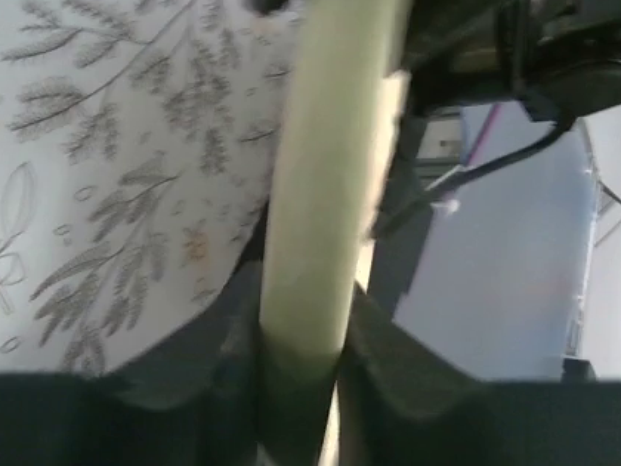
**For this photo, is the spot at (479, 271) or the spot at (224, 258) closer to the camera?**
The spot at (224, 258).

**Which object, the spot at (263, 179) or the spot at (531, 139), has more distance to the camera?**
The spot at (531, 139).

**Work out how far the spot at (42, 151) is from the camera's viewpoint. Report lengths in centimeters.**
About 16.2cm.

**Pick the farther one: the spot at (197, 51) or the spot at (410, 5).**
The spot at (197, 51).

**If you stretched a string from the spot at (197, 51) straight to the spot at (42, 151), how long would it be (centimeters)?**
About 7.3cm.

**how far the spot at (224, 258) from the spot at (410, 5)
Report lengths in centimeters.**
About 14.2cm.

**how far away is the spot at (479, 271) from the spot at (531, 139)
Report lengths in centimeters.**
About 17.5cm.

